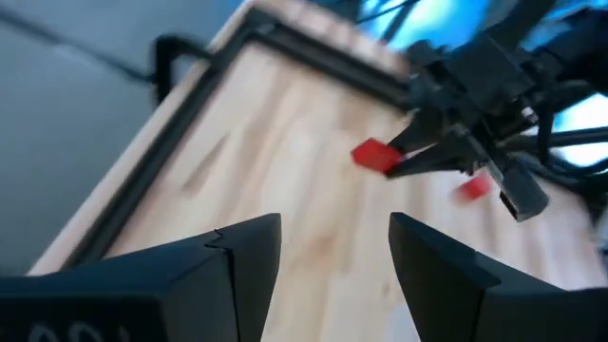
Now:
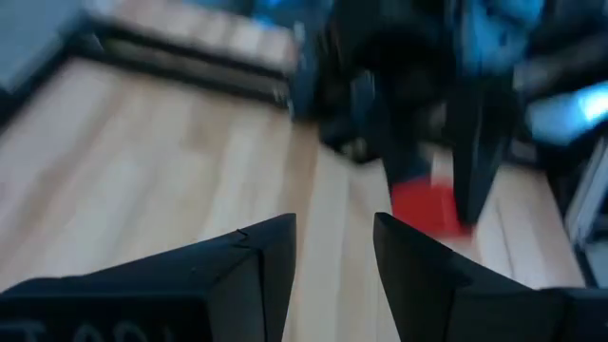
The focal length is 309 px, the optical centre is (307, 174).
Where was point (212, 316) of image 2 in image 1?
on the gripper
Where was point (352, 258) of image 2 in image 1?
[458, 231]
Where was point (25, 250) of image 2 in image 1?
[250, 182]
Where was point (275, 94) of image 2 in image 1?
[398, 99]
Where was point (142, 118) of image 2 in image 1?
[307, 98]
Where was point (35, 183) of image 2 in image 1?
[245, 135]
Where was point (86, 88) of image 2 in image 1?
[263, 66]
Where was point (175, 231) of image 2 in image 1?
[344, 189]
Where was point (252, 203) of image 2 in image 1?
[390, 179]
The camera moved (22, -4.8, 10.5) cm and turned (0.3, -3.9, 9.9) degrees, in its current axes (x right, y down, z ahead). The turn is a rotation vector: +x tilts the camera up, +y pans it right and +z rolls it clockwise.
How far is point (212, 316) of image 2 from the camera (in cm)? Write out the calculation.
Match in image 1: it moves with the camera, so can't triangulate
Depth ~ 3.8 cm
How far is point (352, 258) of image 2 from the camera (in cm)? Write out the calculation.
Match in image 1: (458, 231)
Lens distortion: small
With the camera's turn undone = (458, 231) rotated by (-0.3, 3.9, -9.9) degrees = (493, 205)
Shift in x = 493 - 352 = 141 px
Pixels from centre = 493 - 307 = 186 px
Depth = (focal length * move right - pixels from centre * move ahead) / shift = (309 * 22 - 186 * 10.5) / 141 = (6798 - 1953) / 141 = 4845 / 141 = 34.4 cm
